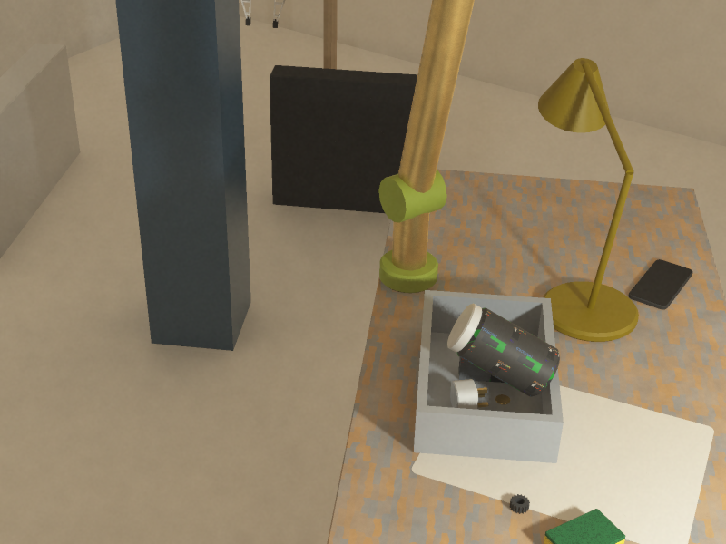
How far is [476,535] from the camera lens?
1.397m

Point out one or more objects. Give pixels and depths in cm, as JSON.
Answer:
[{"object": "jar", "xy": [504, 350], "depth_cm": 151.2}, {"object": "phone", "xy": [661, 284], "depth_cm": 188.7}]

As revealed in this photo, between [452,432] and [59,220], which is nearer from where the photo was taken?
[452,432]

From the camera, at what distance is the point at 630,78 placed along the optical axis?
176.75 inches

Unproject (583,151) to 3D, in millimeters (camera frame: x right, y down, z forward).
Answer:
(876, -479, 4320)

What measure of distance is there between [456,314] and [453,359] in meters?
0.079

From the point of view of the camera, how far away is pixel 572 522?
1.385 meters

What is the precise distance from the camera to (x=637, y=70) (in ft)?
14.618

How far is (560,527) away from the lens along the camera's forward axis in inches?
54.23

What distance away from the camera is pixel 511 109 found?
15.248 feet

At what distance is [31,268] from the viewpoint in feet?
11.540

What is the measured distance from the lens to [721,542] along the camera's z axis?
139.6 centimetres

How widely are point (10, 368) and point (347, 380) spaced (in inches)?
37.68

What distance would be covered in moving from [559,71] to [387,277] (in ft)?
9.970

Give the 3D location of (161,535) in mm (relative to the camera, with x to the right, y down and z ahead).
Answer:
(-478, 624, 2566)

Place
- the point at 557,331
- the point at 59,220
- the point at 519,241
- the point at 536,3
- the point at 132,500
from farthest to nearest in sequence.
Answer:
the point at 536,3
the point at 59,220
the point at 132,500
the point at 519,241
the point at 557,331

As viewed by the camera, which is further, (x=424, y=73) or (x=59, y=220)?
(x=59, y=220)

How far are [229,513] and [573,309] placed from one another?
46.87 inches
